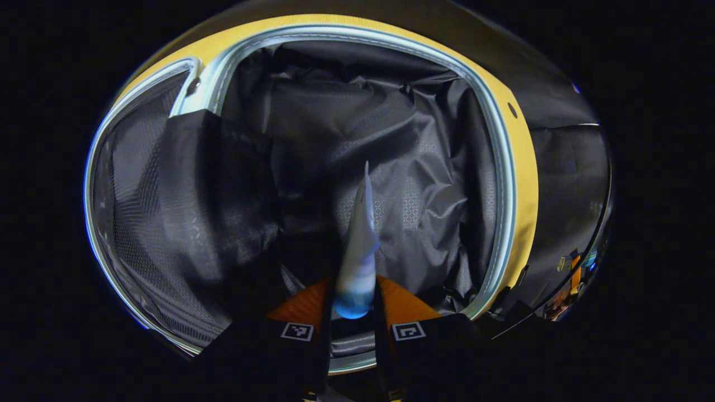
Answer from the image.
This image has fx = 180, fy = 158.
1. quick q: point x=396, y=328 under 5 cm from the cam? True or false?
False.
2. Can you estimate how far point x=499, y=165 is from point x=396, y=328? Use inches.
7.1 in
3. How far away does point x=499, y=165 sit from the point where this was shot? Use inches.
I'd say 5.2 in.
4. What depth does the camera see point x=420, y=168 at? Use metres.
The camera is 0.165 m from point x=420, y=168.
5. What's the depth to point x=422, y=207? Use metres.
It's 0.171 m away.
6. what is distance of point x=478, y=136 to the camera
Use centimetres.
That's 14.2 cm.
